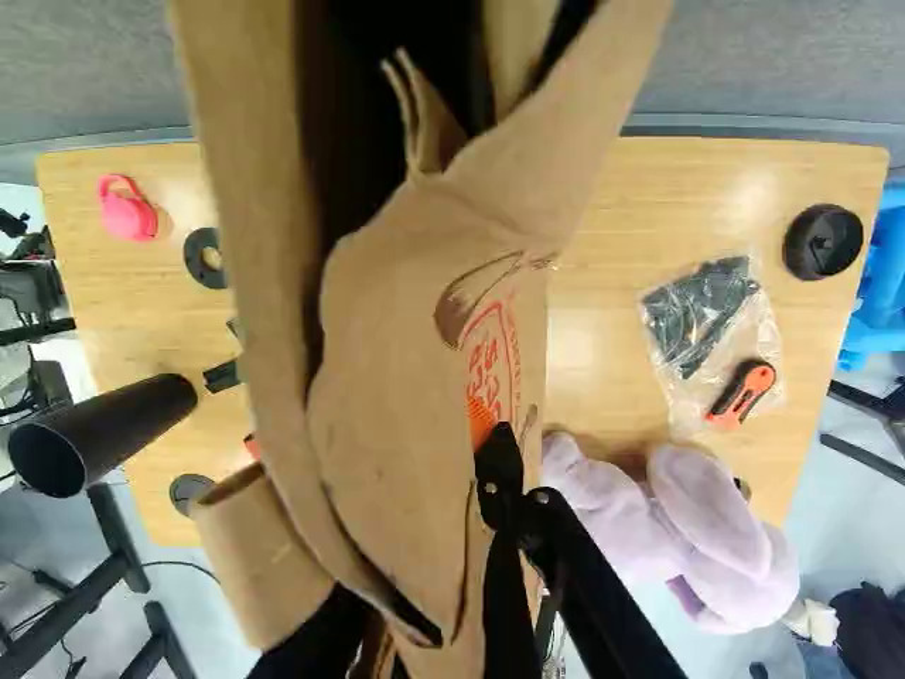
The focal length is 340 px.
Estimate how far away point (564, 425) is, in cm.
48.7
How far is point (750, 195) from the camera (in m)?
0.395
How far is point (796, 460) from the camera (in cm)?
49.8
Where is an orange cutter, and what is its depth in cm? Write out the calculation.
Location: (741, 392)
Edges: (724, 423), (764, 361)
Size in pixels = √((764 - 724)² + (423 - 361)²) = 74 px
Actual size ≈ 9.7 cm
Depth = focal length · actual size / size in pixels = 340 · 9.7 / 74 = 44.6 cm
